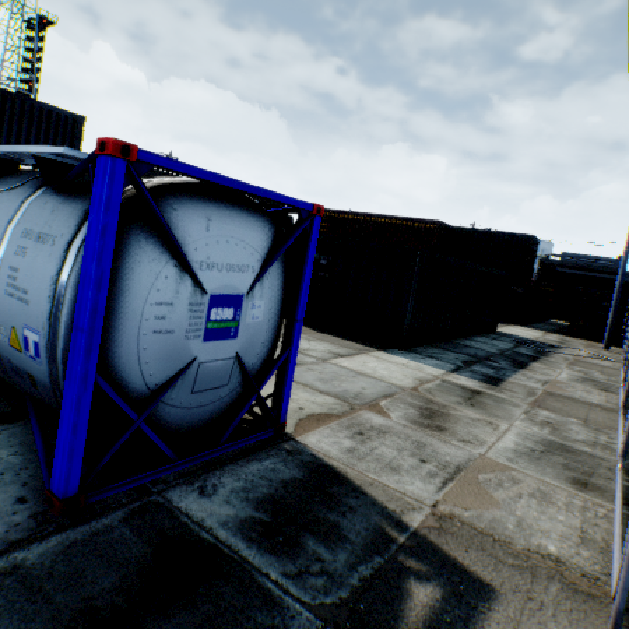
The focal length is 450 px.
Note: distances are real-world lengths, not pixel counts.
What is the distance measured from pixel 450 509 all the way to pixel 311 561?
1.89 metres

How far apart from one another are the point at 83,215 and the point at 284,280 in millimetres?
2506

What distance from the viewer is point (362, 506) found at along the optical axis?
4.68 meters

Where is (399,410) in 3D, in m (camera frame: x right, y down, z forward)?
(1.43, 1.60, 7.86)

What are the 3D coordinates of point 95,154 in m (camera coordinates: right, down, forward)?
(-1.80, -1.32, 3.53)

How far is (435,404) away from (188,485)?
539cm

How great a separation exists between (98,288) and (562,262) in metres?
72.2

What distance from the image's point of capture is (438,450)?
6.44 metres

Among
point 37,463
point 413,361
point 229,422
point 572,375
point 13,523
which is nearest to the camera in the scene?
point 13,523

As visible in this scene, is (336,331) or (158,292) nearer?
(158,292)

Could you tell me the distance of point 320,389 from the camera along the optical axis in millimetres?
8213

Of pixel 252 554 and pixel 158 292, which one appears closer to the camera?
pixel 252 554

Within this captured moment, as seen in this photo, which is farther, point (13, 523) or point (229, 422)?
point (229, 422)

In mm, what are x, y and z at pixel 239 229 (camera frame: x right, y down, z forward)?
(-813, -928, 4750)

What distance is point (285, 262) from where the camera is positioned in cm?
568

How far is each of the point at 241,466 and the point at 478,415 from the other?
506cm

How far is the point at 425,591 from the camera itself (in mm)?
3674

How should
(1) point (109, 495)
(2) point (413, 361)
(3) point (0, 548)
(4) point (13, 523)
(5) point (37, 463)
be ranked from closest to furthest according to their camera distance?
(3) point (0, 548)
(4) point (13, 523)
(1) point (109, 495)
(5) point (37, 463)
(2) point (413, 361)

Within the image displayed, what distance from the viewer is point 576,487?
20.1 feet

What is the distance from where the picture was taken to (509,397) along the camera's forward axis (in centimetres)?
1010

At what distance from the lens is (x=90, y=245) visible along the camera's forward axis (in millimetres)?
3451

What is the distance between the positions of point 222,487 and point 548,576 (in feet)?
9.90

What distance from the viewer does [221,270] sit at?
14.9ft
